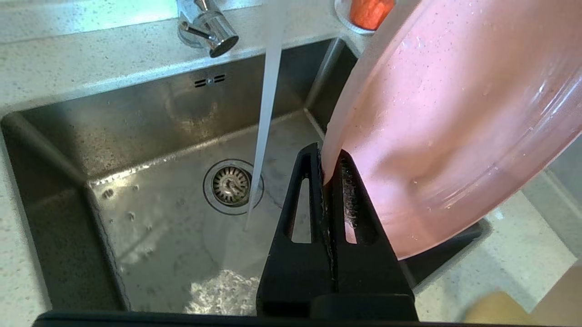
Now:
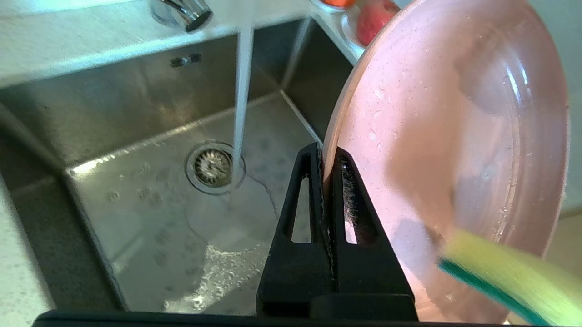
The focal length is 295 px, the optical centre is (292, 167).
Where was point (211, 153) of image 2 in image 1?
[230, 171]
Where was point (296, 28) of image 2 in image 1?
[324, 49]
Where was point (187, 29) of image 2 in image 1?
[211, 53]
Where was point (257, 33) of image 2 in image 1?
[284, 53]
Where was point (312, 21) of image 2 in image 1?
[340, 42]
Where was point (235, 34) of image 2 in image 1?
[262, 54]
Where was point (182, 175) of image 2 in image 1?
[200, 193]
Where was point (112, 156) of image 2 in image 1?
[133, 171]
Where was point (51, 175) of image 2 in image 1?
[73, 187]
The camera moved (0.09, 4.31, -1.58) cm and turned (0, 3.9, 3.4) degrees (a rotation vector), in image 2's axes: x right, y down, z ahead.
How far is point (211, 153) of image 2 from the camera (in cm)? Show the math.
In image 1: (230, 171)
Lens distortion: small
With the camera's turn undone = (230, 171) rotated by (0, -3.9, -3.4) degrees = (209, 175)
Shift in y = 175 - 153 = 22 px
Pixels from centre = 175 - 167 = 8 px
Depth = (focal length × move down - pixels from centre × move ahead) / shift = (295 × 4.31 - 8 × (-1.58)) / 22 = (1271.45 - (-12.64)) / 22 = 1284.09 / 22 = 58.4 cm
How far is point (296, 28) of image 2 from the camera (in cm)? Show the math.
In image 1: (324, 49)
Lens distortion: small
With the camera's turn undone = (324, 49) rotated by (0, -3.9, -3.4) degrees = (297, 48)
Shift in y = 48 - 28 = 20 px
Pixels from centre = 48 - 167 = -119 px
Depth = (focal length × move down - pixels from centre × move ahead) / shift = (295 × 4.31 - (-119) × (-1.58)) / 20 = (1271.45 - 188.02) / 20 = 1083.43 / 20 = 54.2 cm
